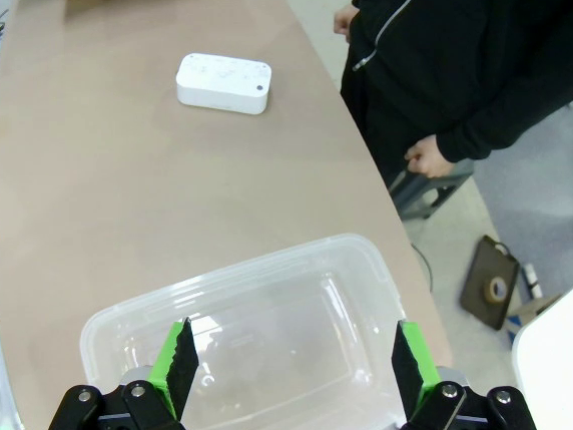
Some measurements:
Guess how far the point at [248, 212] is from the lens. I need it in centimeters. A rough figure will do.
That's 48 centimeters.

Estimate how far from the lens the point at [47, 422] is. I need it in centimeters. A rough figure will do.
Roughly 34 centimeters.

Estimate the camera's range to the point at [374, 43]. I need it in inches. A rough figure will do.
Roughly 24 inches.

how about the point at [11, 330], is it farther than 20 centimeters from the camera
Yes.

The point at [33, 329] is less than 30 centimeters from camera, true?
No.

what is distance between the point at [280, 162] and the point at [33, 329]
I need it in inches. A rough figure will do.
approx 16 inches

